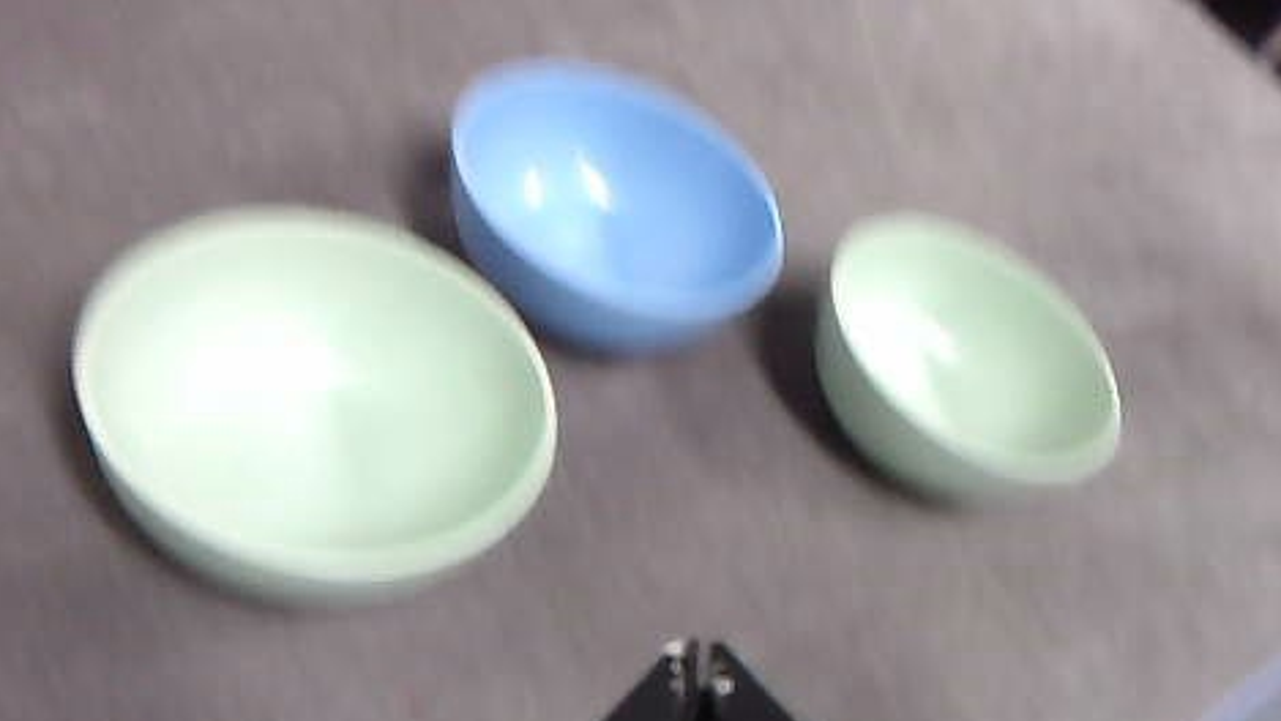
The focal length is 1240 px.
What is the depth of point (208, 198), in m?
0.471
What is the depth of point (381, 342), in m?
0.426
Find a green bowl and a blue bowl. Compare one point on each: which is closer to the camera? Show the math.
Green bowl: pixel (315, 402), depth: about 41.9 cm
Blue bowl: pixel (615, 200), depth: about 54.4 cm
Depths: 41.9 < 54.4
Closer to the camera: green bowl
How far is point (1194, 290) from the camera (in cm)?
72.9
